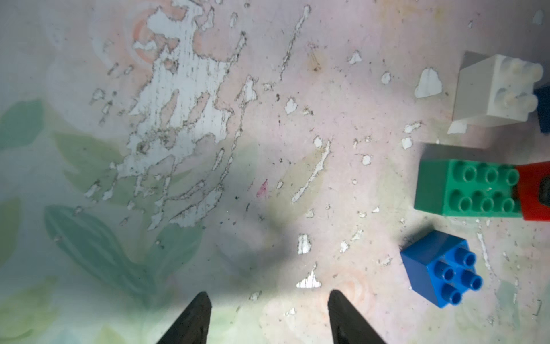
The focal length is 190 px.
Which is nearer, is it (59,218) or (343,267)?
(59,218)

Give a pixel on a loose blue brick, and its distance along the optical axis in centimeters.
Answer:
(440, 267), 11.4 centimeters

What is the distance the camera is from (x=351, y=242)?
0.12m

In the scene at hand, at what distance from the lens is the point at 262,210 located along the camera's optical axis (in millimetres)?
113

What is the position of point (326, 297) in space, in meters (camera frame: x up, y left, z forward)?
(-0.069, -0.037, 0.126)

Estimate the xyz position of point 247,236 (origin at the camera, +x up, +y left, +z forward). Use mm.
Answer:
(-28, 13, 113)

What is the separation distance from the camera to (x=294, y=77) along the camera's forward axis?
0.357ft

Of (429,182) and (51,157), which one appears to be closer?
(51,157)

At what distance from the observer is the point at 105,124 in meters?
0.10

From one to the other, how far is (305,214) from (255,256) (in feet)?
0.12

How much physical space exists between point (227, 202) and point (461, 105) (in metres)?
0.16

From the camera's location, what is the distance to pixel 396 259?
0.13m

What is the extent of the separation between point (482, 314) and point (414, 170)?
0.13 meters

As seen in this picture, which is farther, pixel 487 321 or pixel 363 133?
pixel 487 321

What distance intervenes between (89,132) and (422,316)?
0.774ft

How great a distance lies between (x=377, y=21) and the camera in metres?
0.11

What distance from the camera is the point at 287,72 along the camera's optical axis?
10.8 centimetres

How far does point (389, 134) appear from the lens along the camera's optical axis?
122 mm
